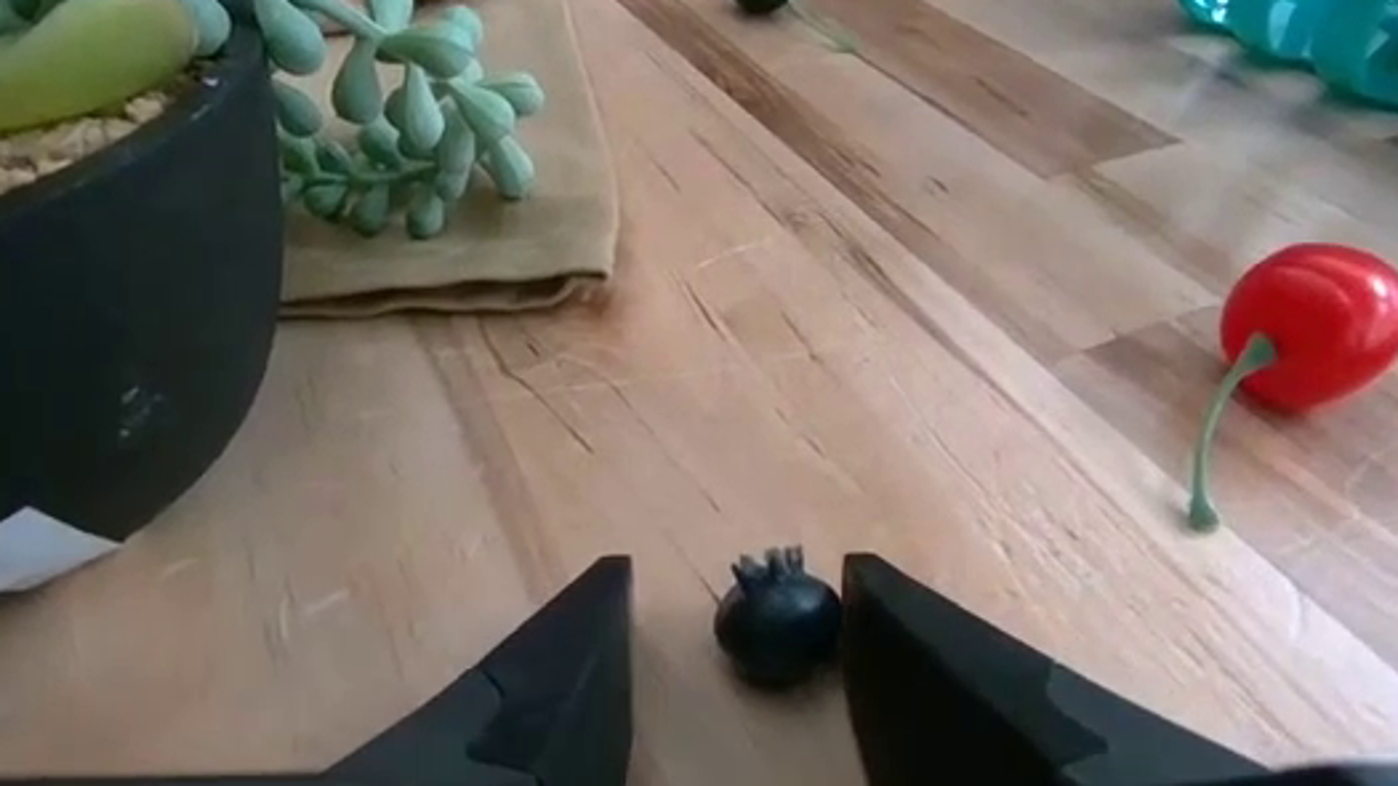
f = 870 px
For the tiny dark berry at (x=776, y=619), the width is 1.5 cm.
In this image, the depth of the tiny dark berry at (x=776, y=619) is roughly 10.2 cm.
